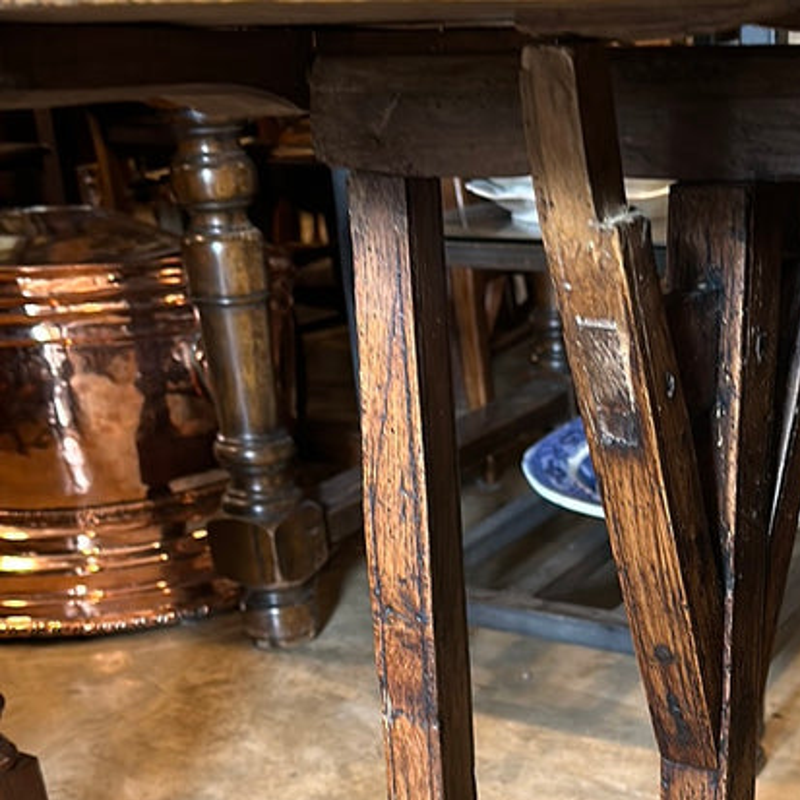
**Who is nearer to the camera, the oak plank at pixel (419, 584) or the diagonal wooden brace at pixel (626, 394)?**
the diagonal wooden brace

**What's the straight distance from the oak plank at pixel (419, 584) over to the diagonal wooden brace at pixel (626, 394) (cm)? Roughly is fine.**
25 centimeters

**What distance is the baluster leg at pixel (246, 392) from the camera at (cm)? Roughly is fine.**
217 centimeters

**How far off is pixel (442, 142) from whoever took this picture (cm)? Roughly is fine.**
120 centimeters

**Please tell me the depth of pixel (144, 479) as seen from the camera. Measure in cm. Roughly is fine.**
242 centimeters

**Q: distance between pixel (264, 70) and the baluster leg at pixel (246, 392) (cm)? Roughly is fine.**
95 centimeters

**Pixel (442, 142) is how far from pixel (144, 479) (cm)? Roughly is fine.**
130 centimeters

